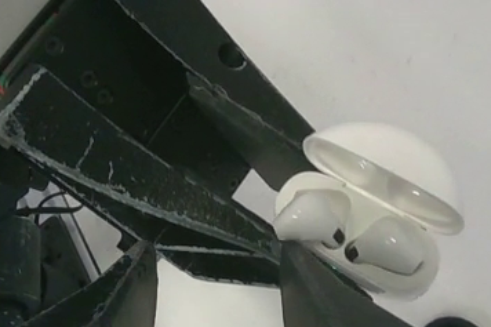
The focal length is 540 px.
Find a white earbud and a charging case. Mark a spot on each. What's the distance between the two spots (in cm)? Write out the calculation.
White earbud: pixel (315, 215), depth ≈ 14.6 cm
Charging case: pixel (389, 171), depth ≈ 13.7 cm
Gap across the image ≈ 2.1 cm
Depth gap = 14.6 - 13.7 = 0.9 cm
Distance = √(gap across the image² + depth gap²) = √(2.1² + 0.9²) = 2.3 cm
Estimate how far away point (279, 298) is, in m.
0.440
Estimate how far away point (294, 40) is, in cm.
54.8
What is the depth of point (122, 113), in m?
0.176
